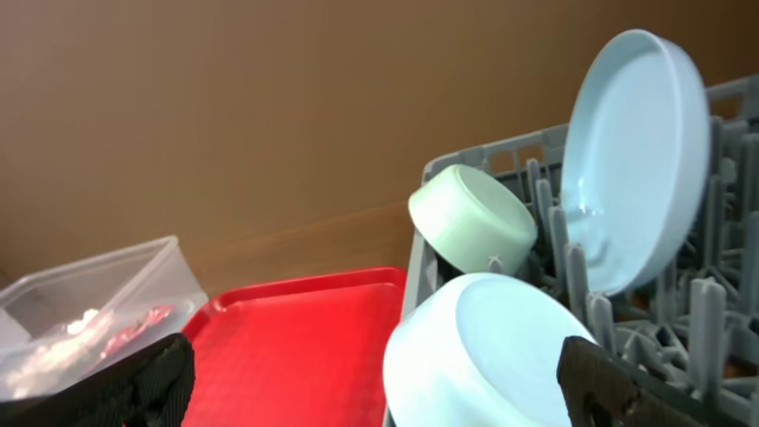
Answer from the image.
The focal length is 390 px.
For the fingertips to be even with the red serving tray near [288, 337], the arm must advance 25.3 cm.
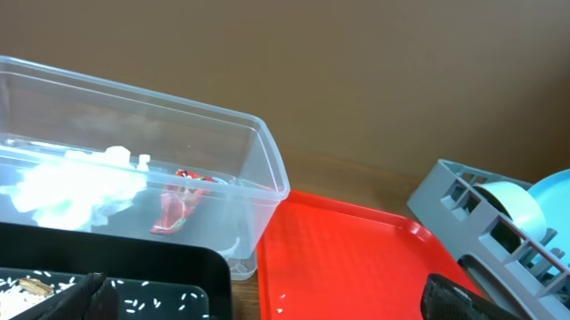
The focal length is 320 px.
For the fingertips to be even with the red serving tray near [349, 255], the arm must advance 25.4 cm.
